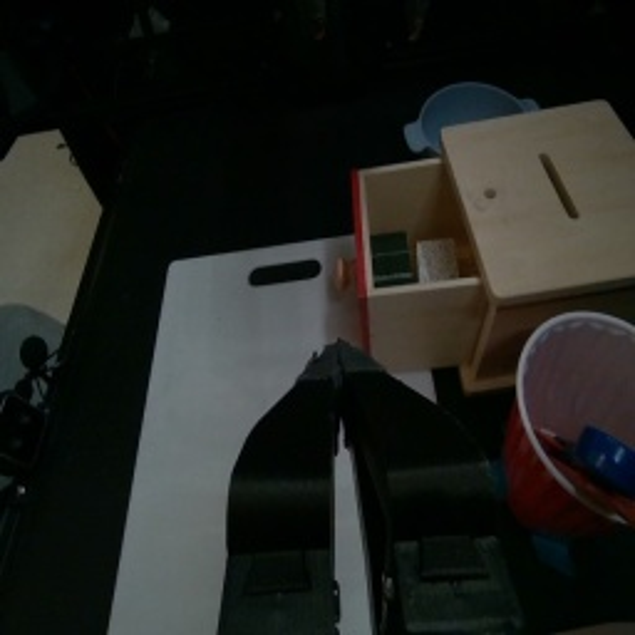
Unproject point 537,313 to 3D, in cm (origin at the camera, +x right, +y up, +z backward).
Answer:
(14.6, 0.1, -25.9)

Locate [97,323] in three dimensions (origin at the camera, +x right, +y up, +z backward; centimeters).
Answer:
(-23.7, -0.7, -41.4)

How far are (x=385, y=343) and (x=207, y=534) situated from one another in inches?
6.97

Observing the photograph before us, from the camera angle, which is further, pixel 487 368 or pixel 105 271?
pixel 105 271

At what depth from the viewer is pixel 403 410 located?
0.307ft

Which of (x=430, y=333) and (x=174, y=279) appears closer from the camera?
(x=430, y=333)

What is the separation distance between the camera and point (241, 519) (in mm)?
71

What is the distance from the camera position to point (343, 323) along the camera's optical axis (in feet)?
1.23

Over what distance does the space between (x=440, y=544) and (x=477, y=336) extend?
25.0 centimetres

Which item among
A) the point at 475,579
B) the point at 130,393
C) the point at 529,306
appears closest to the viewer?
the point at 475,579

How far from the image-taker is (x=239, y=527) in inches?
2.77

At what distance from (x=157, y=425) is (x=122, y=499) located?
0.05 metres

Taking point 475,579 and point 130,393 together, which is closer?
point 475,579

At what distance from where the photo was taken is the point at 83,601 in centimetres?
28.5

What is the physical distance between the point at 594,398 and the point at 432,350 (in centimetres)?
11.0

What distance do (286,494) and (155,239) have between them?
1.472 feet

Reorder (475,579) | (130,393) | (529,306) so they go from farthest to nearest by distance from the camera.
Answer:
(130,393)
(529,306)
(475,579)

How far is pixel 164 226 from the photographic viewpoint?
0.47 m

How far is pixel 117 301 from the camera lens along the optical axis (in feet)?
1.40

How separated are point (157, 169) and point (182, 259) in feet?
0.50

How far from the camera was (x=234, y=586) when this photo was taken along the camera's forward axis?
6.8cm

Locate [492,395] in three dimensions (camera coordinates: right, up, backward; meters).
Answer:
(0.143, -0.050, -0.321)

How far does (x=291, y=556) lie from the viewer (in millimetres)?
70
